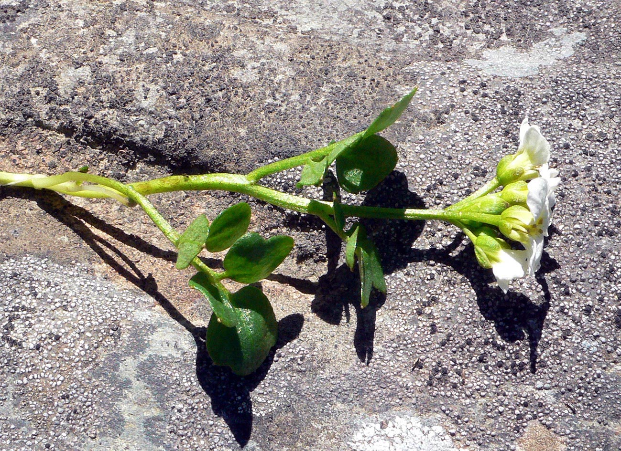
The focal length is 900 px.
Which one's nearer, the flower cluster or pixel (493, 39)?
Options: the flower cluster | pixel (493, 39)
=> the flower cluster
Along the viewing direction, how far away is the green stem at (296, 201)?
Options: 35.5 cm | 20.6 cm | 12.0 cm
=> 12.0 cm
How far do you reckon the green stem at (296, 201) is from the flower cluster at (515, 210)?
Options: 0.5 cm | 1.6 cm | 0.8 cm | 2.9 cm
=> 2.9 cm
Compute the norm of the vector from pixel (493, 39) to pixel (225, 335).
Options: 6.3 cm | 11.1 cm | 3.6 cm | 2.0 cm
=> 6.3 cm
